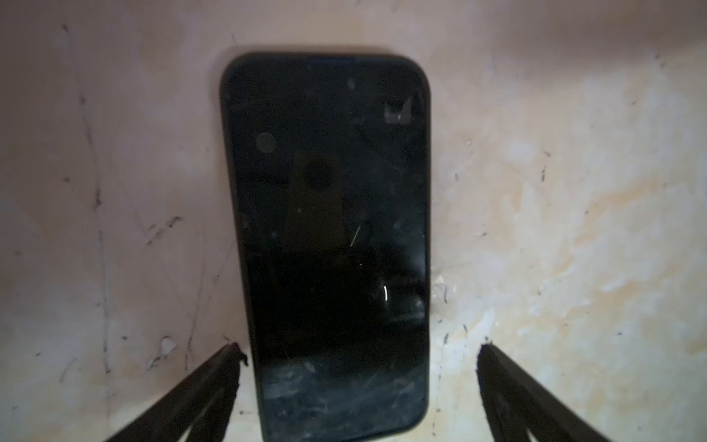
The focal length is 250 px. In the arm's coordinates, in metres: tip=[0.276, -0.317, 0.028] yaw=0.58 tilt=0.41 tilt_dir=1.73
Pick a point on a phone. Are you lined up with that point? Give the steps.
Phone: pixel (327, 118)
Going straight down, the gripper lands at: (350, 342)
Offset right in the image ≈ -0.009 m
Offset up in the image ≈ 0.086 m
Image right, in the arm's axes = (cos(yaw), sin(yaw)) = (cos(0.58), sin(0.58)) = (0.836, 0.548)
Image up, in the arm's axes = (-sin(yaw), cos(yaw)) = (-0.548, 0.836)
Move = offset right · image right + offset up · image up = -0.009 · (0.836, 0.548) + 0.086 · (-0.548, 0.836) = (-0.055, 0.067) m
Target = tip + move = (0.276, -0.317) + (-0.055, 0.067) = (0.221, -0.250) m
Distance to move = √((-0.055)² + 0.067²) = 0.087 m
Lined up (within 0.02 m)? 0.087 ≥ 0.02, so no
